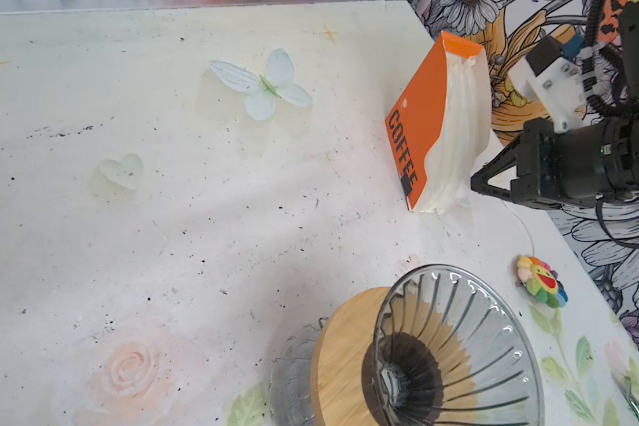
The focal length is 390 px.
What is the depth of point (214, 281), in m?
0.336
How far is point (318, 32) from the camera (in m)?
0.526
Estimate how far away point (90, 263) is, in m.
0.302
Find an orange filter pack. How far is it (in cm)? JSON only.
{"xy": [439, 120], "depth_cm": 40.2}
